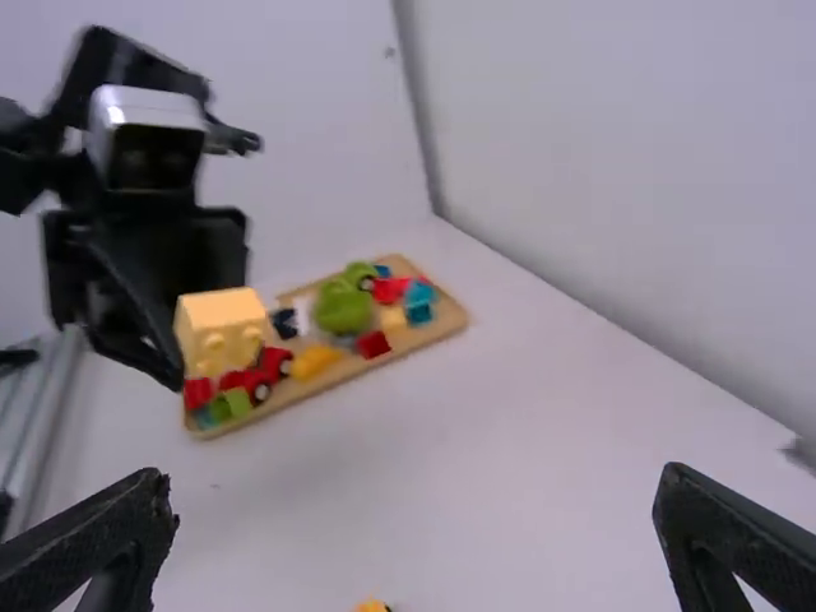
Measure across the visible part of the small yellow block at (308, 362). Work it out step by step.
True size ~ 6.3 cm
Opposite edges: (291, 372), (336, 348)
Apparent size = sqrt((336 - 291)**2 + (372 - 348)**2) = 51 px
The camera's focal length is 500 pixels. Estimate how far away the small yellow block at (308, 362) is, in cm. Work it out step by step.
Depth = focal length * true size / apparent size = 500 * 6.3 / 51 = 61.8 cm
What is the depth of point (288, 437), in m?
0.55
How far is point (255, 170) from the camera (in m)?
0.82
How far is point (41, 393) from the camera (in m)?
0.66
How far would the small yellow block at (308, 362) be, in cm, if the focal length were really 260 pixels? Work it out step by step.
Depth = focal length * true size / apparent size = 260 * 6.3 / 51 = 32.1 cm
